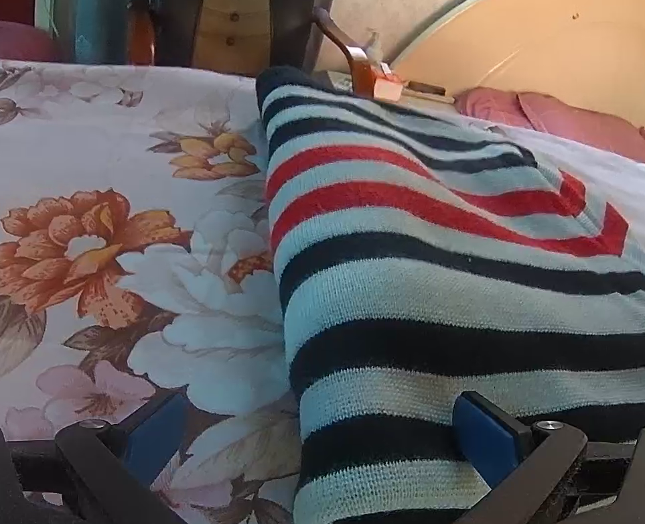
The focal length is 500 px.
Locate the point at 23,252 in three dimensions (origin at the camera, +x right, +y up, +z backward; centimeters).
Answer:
(-14.2, 0.6, -20.9)

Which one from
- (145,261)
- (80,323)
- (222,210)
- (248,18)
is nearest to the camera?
(80,323)

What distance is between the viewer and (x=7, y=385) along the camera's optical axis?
158 mm

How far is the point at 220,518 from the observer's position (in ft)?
0.471

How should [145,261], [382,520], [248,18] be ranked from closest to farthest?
[382,520], [145,261], [248,18]

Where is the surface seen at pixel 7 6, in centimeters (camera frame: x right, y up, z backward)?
(-97.9, 80.9, -119.2)

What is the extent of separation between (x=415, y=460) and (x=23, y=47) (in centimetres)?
152.5

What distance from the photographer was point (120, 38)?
51.58 inches

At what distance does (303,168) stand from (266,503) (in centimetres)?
14.4

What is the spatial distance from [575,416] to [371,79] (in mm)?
1080

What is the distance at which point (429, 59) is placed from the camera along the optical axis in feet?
5.298

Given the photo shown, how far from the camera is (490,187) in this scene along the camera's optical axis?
28.5cm

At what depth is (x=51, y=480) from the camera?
8.1 centimetres

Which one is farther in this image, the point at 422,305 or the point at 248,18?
the point at 248,18

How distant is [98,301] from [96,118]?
167 millimetres

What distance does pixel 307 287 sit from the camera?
17.6 cm

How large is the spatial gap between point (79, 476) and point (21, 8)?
167.0cm

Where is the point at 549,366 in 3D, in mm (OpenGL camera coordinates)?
(80, -36, -162)

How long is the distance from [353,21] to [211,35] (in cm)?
56.2

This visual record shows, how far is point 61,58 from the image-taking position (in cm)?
131.2

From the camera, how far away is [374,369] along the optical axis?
149mm

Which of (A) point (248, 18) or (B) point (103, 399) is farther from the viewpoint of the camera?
(A) point (248, 18)

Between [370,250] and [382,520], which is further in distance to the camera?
[370,250]
